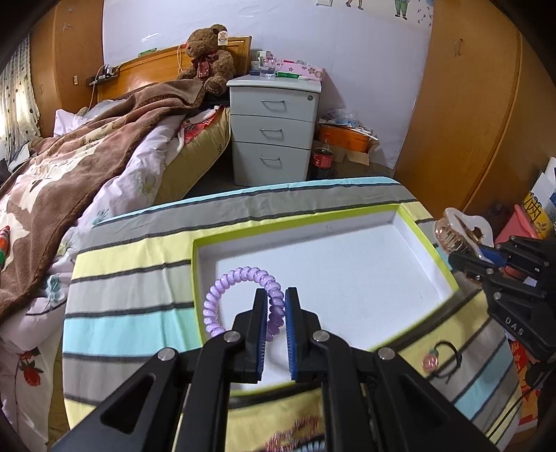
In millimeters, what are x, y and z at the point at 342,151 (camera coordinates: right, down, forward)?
(374, -481, 1067)

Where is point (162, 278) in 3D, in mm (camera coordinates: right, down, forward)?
(-123, 43, 207)

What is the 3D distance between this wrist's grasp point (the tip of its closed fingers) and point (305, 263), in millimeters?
107

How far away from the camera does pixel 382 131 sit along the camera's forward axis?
3.738 feet

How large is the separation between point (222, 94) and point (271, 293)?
1038mm

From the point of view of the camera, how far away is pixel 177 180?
2.156 feet

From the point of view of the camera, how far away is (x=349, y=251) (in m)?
0.247

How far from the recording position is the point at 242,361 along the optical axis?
0.066 metres

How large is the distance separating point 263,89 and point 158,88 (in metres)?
0.509

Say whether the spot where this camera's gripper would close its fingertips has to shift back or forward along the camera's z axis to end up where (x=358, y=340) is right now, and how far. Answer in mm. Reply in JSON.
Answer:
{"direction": "forward", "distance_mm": 46}

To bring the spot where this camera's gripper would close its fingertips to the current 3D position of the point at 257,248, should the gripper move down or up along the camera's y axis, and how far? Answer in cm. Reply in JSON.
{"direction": "up", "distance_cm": 2.5}

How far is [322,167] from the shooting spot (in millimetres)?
1057

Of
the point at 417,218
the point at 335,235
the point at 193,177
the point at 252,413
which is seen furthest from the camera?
the point at 193,177

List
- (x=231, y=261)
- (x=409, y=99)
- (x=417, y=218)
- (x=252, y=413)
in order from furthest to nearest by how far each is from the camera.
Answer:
(x=409, y=99)
(x=417, y=218)
(x=231, y=261)
(x=252, y=413)

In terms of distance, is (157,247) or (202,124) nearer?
(157,247)

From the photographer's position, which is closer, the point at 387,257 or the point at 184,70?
the point at 387,257

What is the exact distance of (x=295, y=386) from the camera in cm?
14.9

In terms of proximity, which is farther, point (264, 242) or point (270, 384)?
point (264, 242)

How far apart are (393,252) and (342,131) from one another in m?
1.001

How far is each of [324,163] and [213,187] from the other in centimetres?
59.8

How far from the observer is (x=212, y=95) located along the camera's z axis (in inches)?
32.39

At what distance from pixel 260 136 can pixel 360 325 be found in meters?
0.922

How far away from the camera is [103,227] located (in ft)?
0.821

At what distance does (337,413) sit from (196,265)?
181 millimetres

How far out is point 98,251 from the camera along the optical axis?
221 millimetres

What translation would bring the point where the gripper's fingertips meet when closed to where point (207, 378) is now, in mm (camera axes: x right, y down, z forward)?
(-19, 6, -80)

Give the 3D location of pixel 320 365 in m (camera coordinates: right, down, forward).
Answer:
(0.016, 0.044, 0.064)
